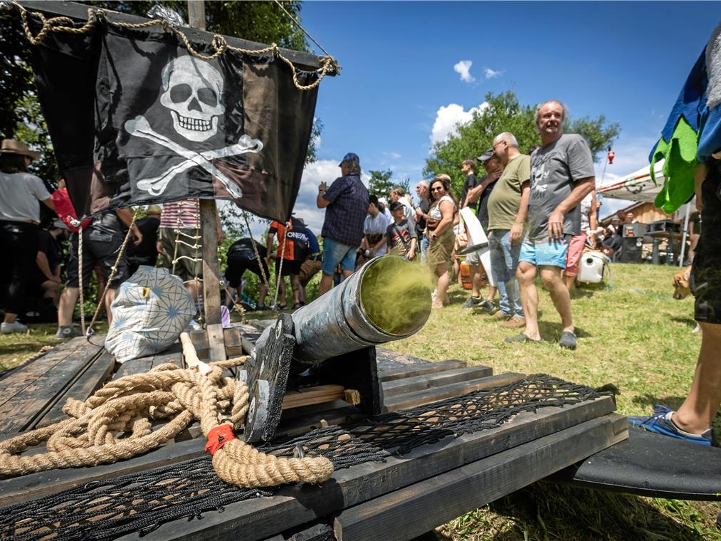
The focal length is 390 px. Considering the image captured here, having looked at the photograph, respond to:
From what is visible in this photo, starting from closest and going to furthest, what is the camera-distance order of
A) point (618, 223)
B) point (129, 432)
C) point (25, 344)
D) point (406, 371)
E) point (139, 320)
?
point (129, 432) < point (406, 371) < point (139, 320) < point (25, 344) < point (618, 223)

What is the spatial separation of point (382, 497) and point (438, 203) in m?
5.44

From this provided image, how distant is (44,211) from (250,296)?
475cm

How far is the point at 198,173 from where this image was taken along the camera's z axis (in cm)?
321

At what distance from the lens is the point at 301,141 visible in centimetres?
391

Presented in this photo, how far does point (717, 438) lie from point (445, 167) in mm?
37700

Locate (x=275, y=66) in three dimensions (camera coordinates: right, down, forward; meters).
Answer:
(-0.75, -1.82, 3.51)

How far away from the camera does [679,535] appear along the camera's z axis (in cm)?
152

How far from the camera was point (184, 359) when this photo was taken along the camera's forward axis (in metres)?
2.58

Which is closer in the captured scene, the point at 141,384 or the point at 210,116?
the point at 141,384

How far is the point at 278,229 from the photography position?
24.6 feet

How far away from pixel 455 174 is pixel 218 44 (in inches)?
1198

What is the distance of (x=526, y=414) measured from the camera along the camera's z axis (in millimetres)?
1456

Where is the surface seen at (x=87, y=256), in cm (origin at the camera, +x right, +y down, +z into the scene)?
(-364, -19, 540)

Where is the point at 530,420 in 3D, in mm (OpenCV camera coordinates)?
(621, 544, 1387)

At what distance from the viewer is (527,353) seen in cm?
385

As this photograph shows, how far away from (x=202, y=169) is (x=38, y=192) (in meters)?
3.87

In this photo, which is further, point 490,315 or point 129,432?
point 490,315

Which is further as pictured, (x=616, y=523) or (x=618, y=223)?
(x=618, y=223)

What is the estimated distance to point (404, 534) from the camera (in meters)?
1.02

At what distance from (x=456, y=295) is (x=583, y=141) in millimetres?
4792

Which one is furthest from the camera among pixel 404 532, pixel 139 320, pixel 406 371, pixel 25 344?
pixel 25 344

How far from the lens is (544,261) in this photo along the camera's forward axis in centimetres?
377
